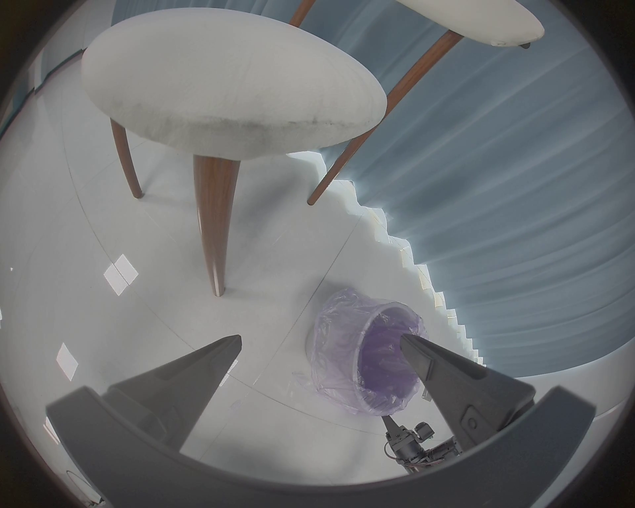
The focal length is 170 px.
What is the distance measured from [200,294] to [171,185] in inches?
13.17

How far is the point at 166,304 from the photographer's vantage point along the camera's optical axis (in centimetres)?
31.4

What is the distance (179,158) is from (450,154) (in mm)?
861

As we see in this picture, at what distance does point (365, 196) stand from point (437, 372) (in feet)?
2.178

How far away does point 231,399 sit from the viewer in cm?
31.4

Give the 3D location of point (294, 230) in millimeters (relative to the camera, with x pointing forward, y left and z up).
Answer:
(547, 72, 79)

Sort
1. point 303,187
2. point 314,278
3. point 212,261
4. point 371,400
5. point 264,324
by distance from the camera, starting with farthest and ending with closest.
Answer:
point 303,187, point 314,278, point 264,324, point 371,400, point 212,261

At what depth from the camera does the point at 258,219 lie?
0.498 meters

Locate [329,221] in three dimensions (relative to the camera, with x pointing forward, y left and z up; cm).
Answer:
(63.0, -4.4, 12.2)

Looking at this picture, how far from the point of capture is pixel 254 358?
377 mm

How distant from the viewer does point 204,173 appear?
78 millimetres

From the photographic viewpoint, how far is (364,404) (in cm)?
22.5

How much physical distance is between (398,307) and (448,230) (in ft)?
1.766

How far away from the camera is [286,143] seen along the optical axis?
69 mm

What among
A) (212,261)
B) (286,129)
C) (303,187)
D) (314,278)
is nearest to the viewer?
(286,129)

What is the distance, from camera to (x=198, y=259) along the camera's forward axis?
0.383 metres

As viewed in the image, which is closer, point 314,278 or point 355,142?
point 355,142

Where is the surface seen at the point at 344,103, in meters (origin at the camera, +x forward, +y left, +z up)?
(0.073, -0.015, 0.081)

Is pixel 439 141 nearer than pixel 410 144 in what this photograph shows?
Yes

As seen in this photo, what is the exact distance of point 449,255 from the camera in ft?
2.024

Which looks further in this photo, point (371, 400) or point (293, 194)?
point (293, 194)

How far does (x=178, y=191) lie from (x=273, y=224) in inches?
12.14

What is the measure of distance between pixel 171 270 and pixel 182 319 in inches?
4.84
